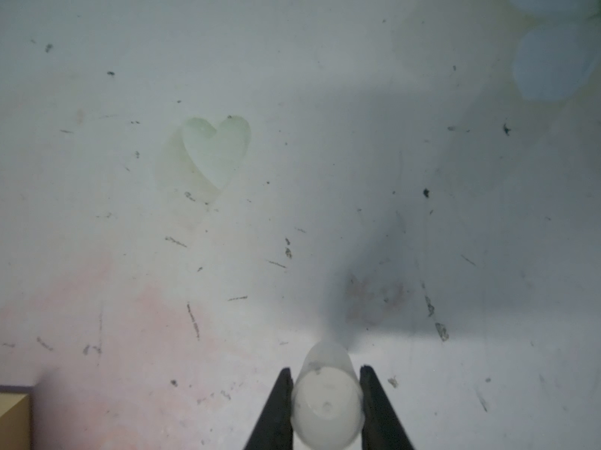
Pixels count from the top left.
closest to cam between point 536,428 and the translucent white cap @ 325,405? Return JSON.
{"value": "translucent white cap @ 325,405"}
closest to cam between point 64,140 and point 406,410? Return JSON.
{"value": "point 406,410"}
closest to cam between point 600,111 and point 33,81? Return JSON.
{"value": "point 600,111"}
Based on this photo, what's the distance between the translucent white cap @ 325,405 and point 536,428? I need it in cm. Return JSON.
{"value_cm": 11.4}
